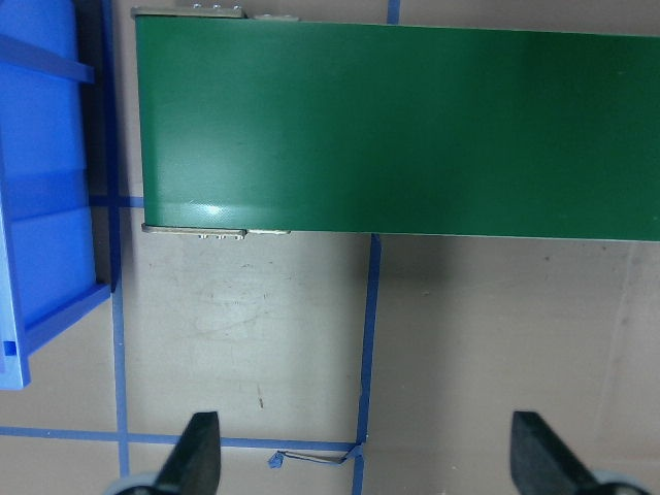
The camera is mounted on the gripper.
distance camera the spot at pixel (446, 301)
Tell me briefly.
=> Depth: 45.4cm.
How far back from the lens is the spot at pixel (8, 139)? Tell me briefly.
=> The spot at pixel (8, 139) sits about 31.0cm away.
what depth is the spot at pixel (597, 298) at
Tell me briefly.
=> Approximately 45.5cm.
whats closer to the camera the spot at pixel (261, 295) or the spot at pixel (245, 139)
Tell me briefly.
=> The spot at pixel (245, 139) is the nearer one.
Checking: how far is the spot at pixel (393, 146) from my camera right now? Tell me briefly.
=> 35.7cm.
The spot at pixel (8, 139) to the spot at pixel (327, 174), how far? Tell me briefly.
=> Roughly 21.3cm.
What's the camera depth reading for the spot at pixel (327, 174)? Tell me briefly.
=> I'd say 36.0cm.
